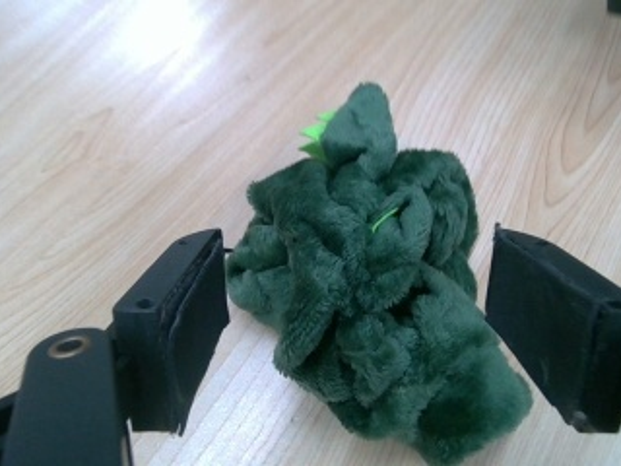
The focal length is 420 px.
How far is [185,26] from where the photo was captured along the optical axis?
12.69 inches

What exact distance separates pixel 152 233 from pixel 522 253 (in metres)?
0.209

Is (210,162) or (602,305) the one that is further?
(210,162)

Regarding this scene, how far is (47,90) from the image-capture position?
0.297 meters

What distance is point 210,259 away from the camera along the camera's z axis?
9.1 cm

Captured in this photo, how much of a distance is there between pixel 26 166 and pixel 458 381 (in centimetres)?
28.1

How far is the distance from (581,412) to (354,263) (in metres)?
0.081

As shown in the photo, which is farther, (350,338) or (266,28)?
(266,28)

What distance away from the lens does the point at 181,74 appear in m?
0.300

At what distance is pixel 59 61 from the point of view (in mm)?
309

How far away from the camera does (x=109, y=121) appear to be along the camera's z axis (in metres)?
0.283

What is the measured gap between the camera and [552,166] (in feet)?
0.841

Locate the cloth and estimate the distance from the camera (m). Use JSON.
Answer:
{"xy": [367, 282], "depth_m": 0.146}

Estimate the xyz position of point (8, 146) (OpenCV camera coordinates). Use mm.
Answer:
(-199, -57, 276)

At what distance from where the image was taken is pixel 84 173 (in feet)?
0.870

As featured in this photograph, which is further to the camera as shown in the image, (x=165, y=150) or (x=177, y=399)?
(x=165, y=150)

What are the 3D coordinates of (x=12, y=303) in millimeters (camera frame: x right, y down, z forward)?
(-163, 39, 229)

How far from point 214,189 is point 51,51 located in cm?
18.3
